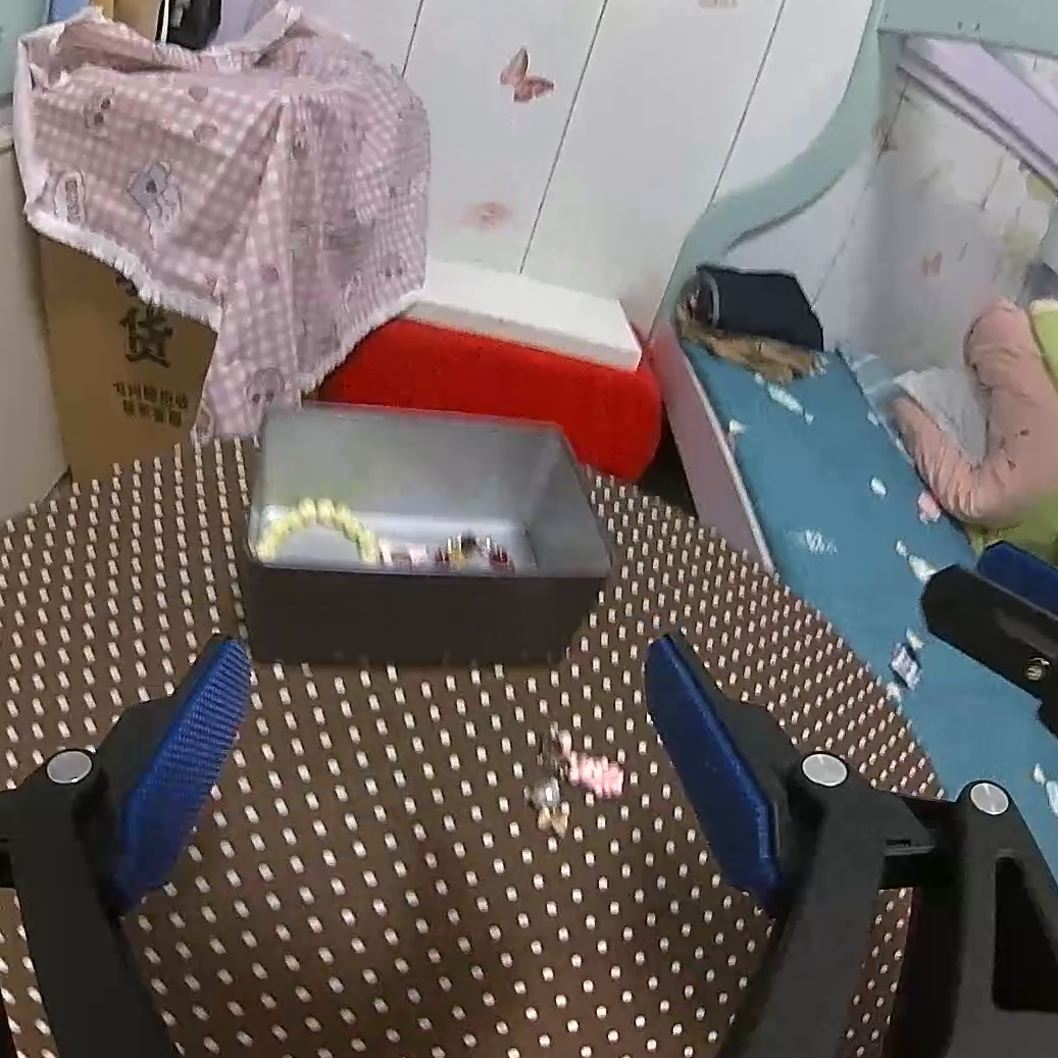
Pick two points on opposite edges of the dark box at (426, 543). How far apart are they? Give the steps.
Actual size ≈ 11.5 cm
Opposite edges: (424, 663), (429, 413)
Size in pixels = sqrt((429 - 424)^2 + (663 - 413)^2) = 250 px
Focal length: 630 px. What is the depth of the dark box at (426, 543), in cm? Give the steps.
Depth = focal length * actual size / size in pixels = 630 * 11.5 / 250 = 29.0 cm
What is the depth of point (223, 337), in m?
0.758
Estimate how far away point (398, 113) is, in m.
1.080
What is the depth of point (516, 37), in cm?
118.6
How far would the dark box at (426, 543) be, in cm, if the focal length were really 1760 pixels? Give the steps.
Depth = focal length * actual size / size in pixels = 1760 * 11.5 / 250 = 81.0 cm
